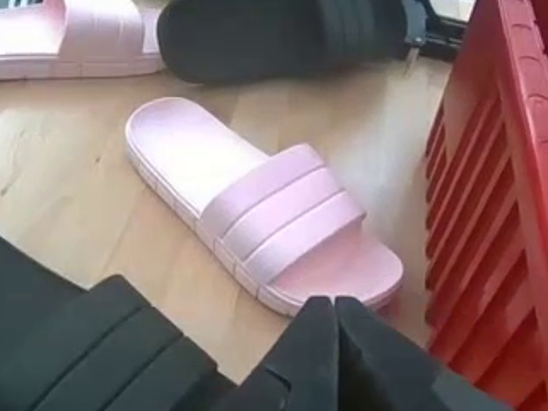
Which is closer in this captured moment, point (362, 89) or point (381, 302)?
point (381, 302)

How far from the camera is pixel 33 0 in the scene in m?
0.60

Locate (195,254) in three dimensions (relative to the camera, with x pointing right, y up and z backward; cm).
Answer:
(-5.7, -3.6, -40.1)

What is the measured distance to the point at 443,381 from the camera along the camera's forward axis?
0.07 metres

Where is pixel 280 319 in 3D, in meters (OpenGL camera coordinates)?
(0.005, -0.077, -0.371)

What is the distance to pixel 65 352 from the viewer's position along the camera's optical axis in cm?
26.0

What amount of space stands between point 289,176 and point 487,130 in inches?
5.10

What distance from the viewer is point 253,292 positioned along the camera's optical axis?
0.38 metres

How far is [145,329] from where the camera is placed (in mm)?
281

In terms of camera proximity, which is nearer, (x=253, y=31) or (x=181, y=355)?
(x=181, y=355)

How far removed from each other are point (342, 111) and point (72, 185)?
10.59 inches

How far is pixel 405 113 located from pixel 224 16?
8.00 inches

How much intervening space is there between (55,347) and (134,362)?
3.7 centimetres

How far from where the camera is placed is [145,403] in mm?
259

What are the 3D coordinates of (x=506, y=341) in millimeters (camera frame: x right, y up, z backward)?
(100, -59, -235)

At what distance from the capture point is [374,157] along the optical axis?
20.27 inches

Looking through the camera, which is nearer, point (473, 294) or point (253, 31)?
point (473, 294)

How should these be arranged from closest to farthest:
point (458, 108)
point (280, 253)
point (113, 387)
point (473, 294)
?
point (113, 387) → point (473, 294) → point (280, 253) → point (458, 108)

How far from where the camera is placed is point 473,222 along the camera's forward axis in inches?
12.51

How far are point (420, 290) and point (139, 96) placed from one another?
0.31 m

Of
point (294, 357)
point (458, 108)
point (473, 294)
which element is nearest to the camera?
point (294, 357)

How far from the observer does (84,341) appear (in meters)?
0.27

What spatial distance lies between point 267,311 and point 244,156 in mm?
125
